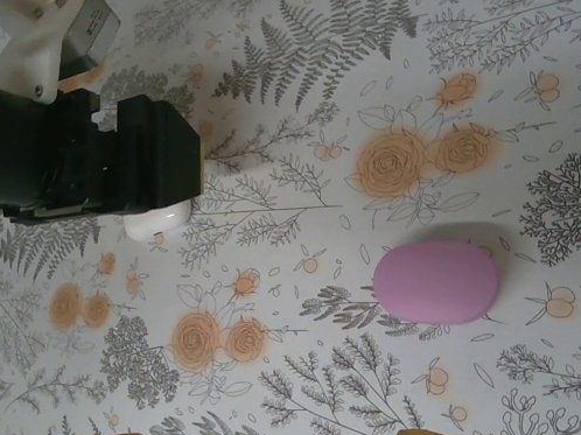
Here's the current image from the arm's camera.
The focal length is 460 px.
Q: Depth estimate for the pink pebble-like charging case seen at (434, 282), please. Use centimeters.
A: 22.2 centimeters
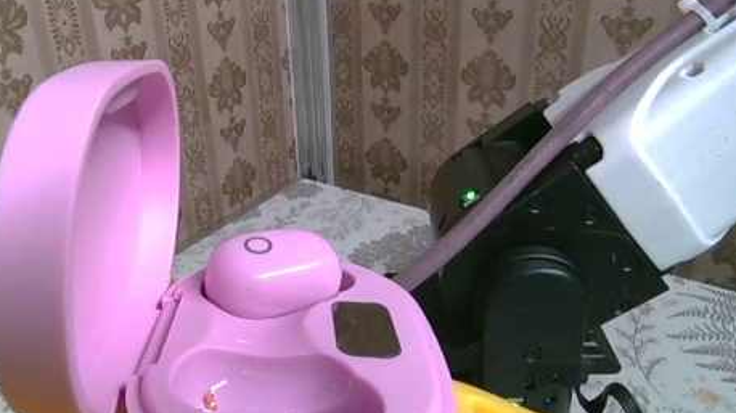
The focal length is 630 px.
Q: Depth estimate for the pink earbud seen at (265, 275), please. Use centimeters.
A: 8.9 centimeters
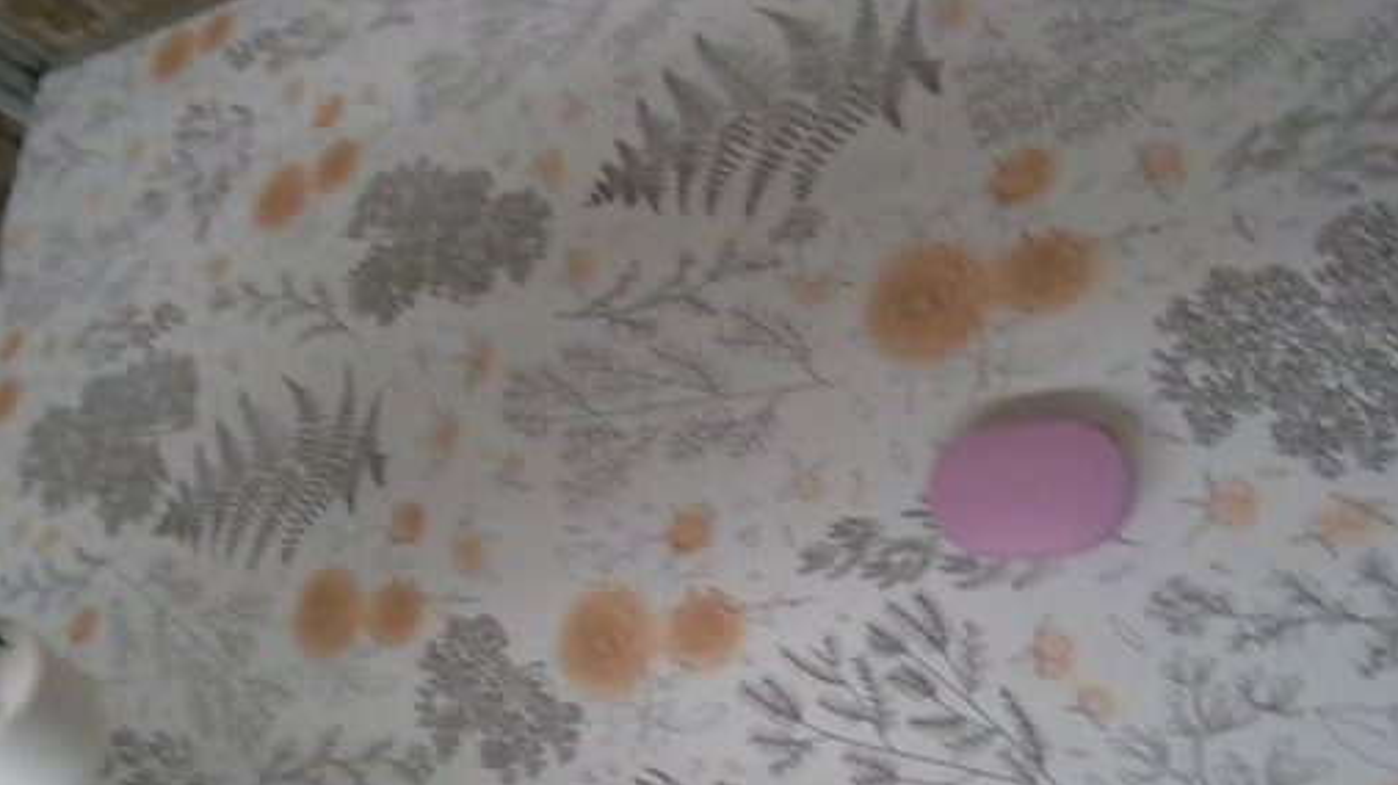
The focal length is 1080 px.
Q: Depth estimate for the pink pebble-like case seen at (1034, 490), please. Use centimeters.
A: 32.6 centimeters
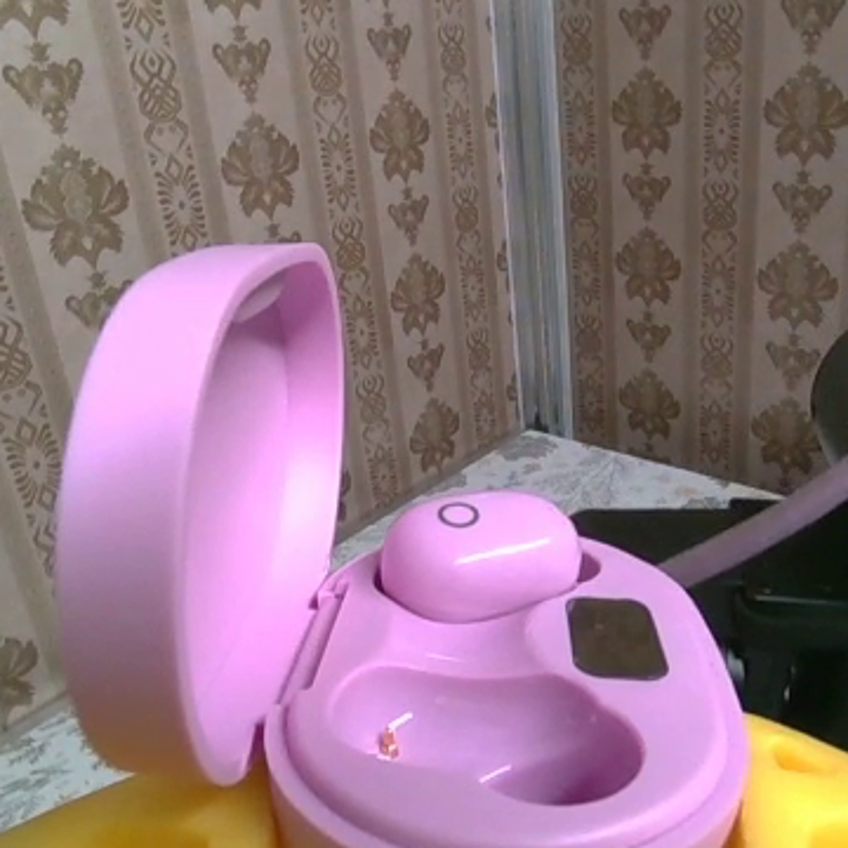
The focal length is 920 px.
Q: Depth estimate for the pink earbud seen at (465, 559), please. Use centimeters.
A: 8.8 centimeters
